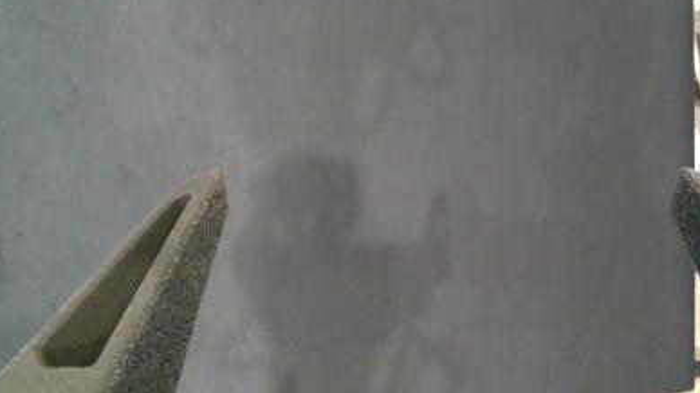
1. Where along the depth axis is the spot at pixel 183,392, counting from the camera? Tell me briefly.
The depth is 14.2 inches.
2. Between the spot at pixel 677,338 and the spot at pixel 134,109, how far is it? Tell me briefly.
15.3 inches or so.
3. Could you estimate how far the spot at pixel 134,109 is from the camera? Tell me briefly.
Approximately 13.6 inches.
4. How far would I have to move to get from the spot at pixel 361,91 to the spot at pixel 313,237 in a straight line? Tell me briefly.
It comes to 3.7 inches.
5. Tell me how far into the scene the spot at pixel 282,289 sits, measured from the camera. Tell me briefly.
14.3 inches.
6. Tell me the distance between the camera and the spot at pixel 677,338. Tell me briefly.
Maybe 15.6 inches.
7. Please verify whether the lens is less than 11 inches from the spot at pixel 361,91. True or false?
False.
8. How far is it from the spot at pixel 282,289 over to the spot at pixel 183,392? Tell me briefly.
That's roughly 3.4 inches.
